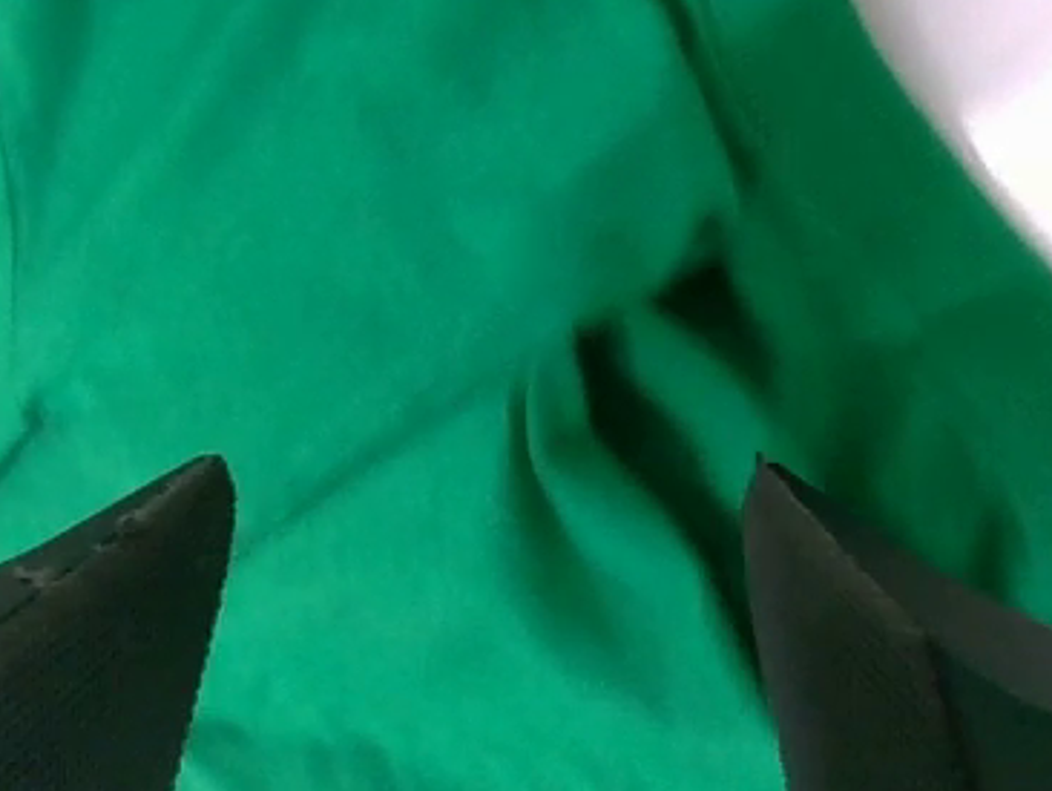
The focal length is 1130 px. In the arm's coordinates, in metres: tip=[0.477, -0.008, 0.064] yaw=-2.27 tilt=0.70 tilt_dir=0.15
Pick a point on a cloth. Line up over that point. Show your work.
Cloth: pixel (366, 96)
Going straight down, the gripper lands at: (599, 395)
Gap right in the image ≈ -0.048 m
Gap up in the image ≈ 0.039 m
Image right, in the arm's axes = (cos(yaw), sin(yaw)) = (cos(-2.27), sin(-2.27)) = (-0.644, -0.765)
Image up, in the arm's axes = (-sin(yaw), cos(yaw)) = (0.765, -0.644)
Move = gap right × image right + gap up × image up = -0.048 × (-0.644, -0.765) + 0.039 × (0.765, -0.644) = (0.061, 0.012) m
Goal = tip + move = (0.477, -0.008) + (0.061, 0.012) = (0.538, 0.004) m
Length of the move = √(0.061² + 0.012²) = 0.062 m
Lined up before moving (within 0.02 m)? 0.062 ≥ 0.02, so no
